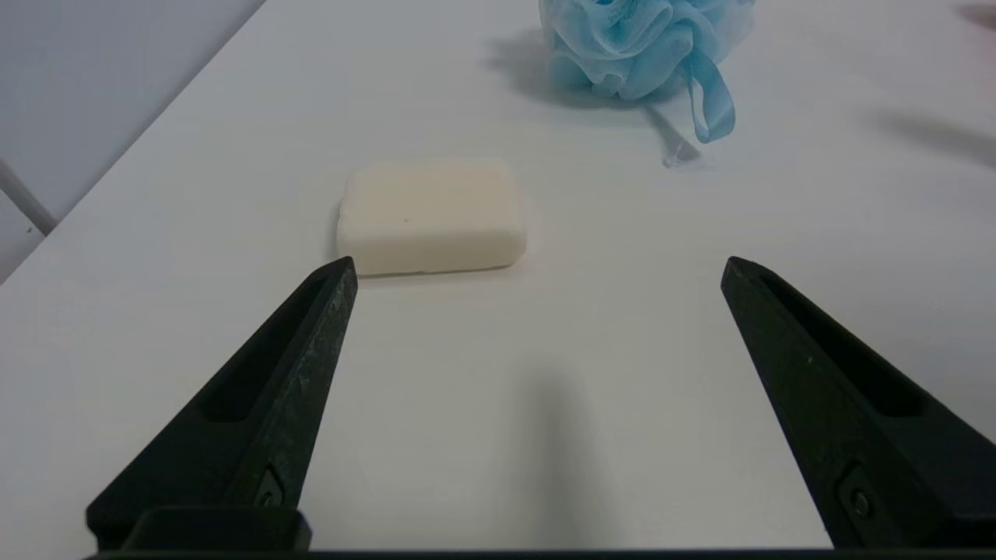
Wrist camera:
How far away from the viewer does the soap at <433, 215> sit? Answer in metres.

The depth is 0.225 metres.

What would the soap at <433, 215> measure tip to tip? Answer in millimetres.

I'd say 85 millimetres.

